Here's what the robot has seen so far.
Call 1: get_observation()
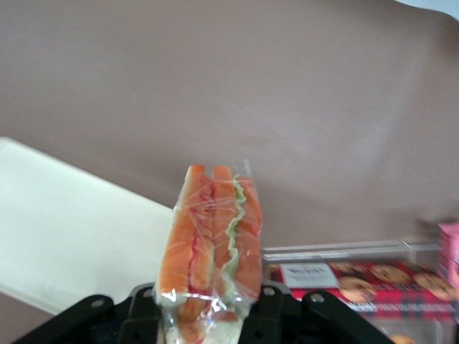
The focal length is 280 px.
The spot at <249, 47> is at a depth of 0.454 m.
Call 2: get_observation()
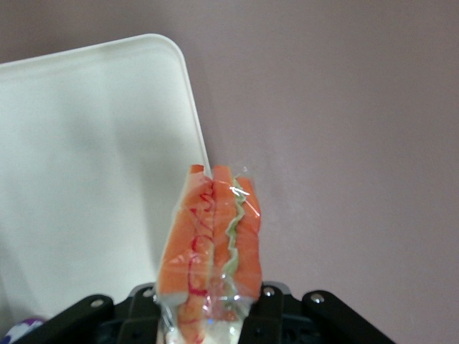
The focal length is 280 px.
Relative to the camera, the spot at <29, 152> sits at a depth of 0.295 m.
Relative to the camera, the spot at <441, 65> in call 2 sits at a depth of 0.324 m.
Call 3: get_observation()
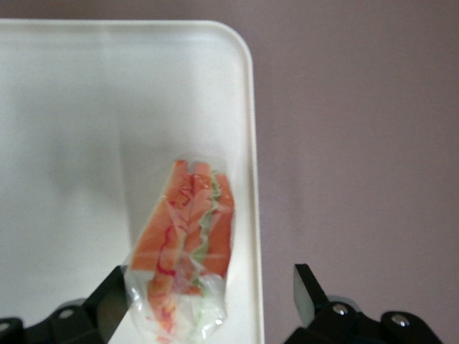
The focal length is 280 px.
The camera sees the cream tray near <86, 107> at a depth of 0.213 m.
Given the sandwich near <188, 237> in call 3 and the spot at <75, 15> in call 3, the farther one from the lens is the spot at <75, 15> in call 3.
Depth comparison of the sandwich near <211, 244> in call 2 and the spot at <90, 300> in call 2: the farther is the sandwich near <211, 244> in call 2.
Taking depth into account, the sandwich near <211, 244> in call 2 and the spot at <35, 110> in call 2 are 0.280 m apart.
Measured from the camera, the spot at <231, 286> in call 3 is 0.236 m away.
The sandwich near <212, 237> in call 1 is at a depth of 0.138 m.
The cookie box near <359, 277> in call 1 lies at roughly 0.393 m from the camera.
